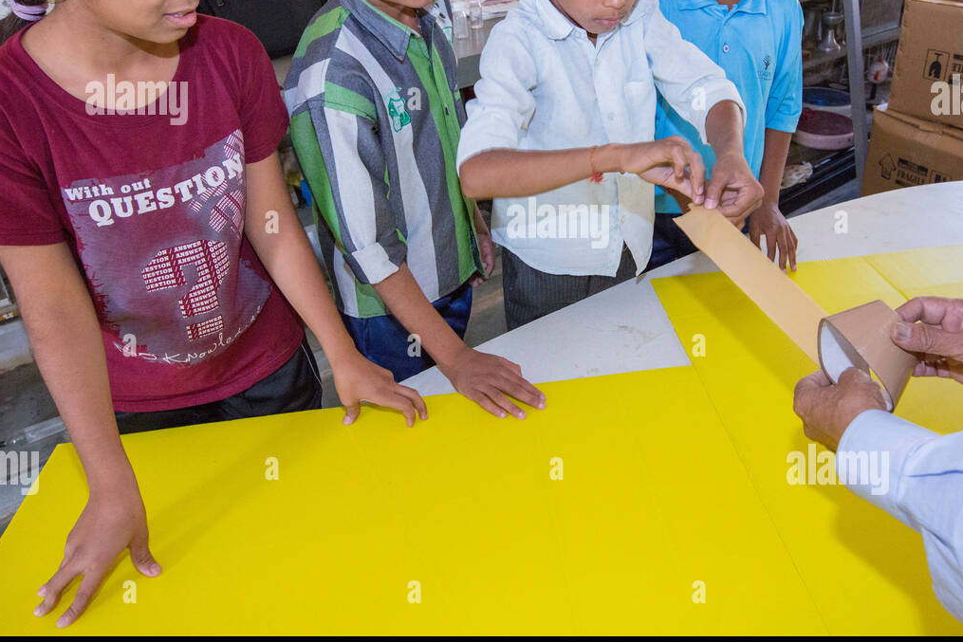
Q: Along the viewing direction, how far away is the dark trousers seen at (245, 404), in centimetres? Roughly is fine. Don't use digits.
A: One hundred sixteen centimetres.
